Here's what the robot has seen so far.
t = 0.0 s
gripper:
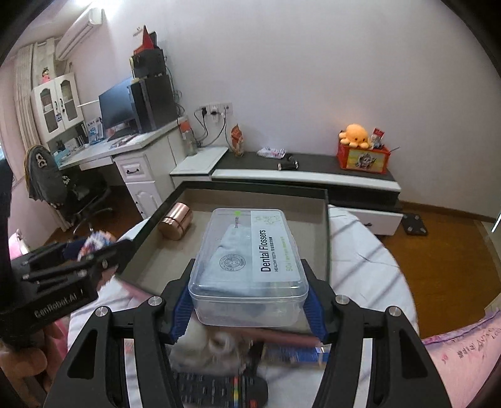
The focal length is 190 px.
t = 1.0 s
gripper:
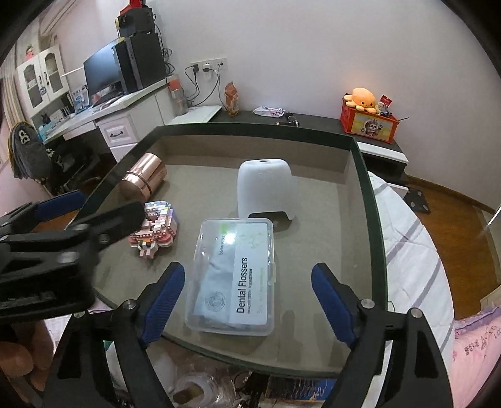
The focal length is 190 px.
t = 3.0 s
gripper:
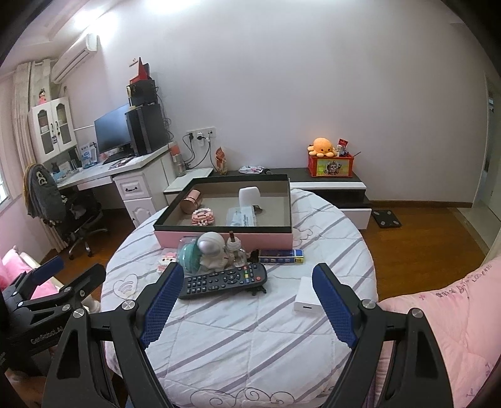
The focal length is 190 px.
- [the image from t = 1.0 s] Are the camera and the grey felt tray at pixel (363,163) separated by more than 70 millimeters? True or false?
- true
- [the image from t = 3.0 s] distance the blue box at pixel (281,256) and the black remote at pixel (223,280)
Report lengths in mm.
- I get 109 millimeters.
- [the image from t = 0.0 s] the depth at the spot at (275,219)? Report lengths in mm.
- Looks like 145 millimeters.
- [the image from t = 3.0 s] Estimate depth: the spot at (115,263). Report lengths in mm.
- The spot at (115,263) sits about 356 millimeters away.
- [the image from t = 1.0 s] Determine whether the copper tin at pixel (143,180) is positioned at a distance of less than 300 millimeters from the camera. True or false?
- true
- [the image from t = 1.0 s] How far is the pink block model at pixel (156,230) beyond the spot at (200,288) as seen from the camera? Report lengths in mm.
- 42 millimeters farther.
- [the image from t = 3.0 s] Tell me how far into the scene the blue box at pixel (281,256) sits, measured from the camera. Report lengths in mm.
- That's 329 millimeters.
